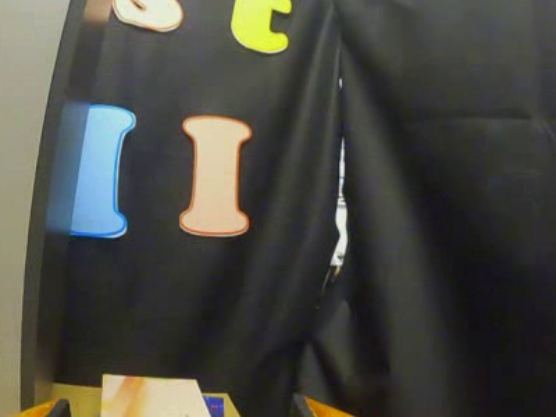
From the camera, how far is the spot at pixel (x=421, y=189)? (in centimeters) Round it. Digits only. 85
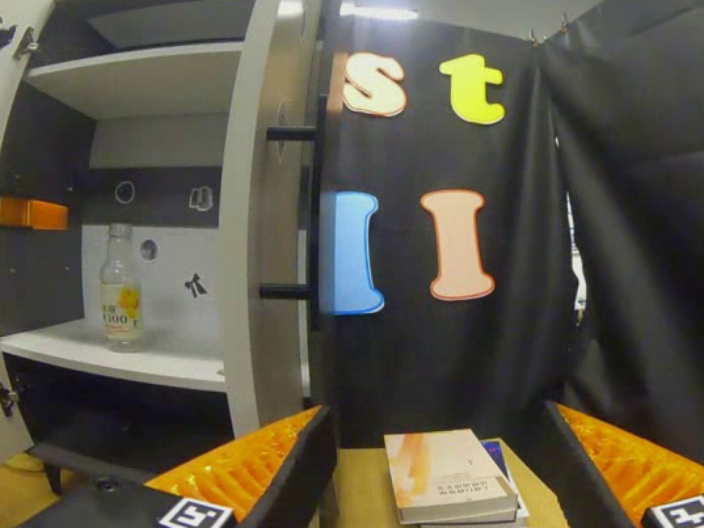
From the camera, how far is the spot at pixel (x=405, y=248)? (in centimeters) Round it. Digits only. 94
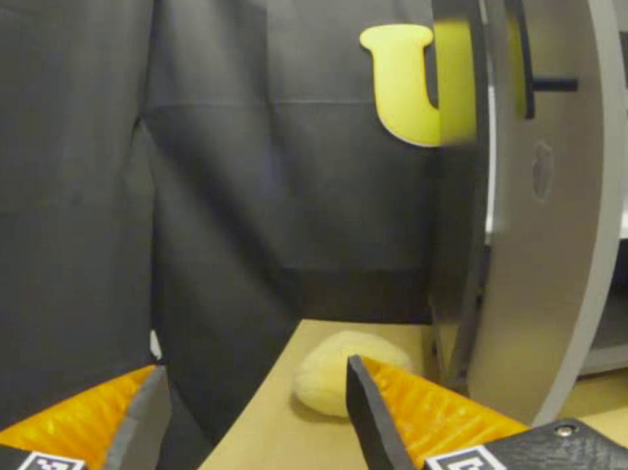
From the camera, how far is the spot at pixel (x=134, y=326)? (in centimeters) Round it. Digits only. 104
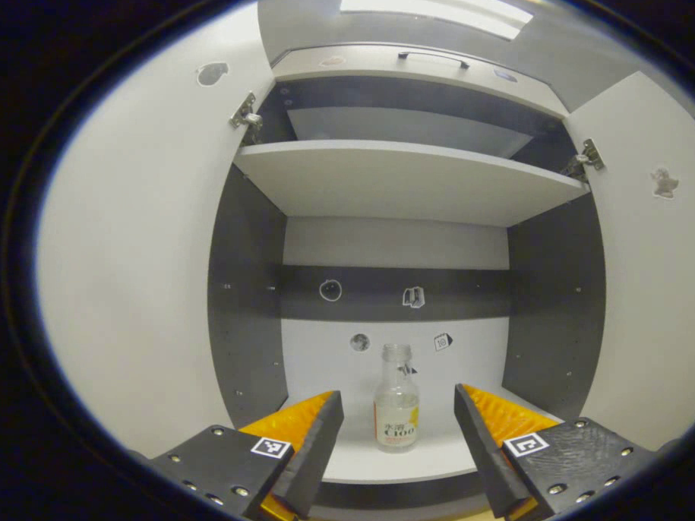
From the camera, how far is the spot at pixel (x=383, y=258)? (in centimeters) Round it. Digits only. 49
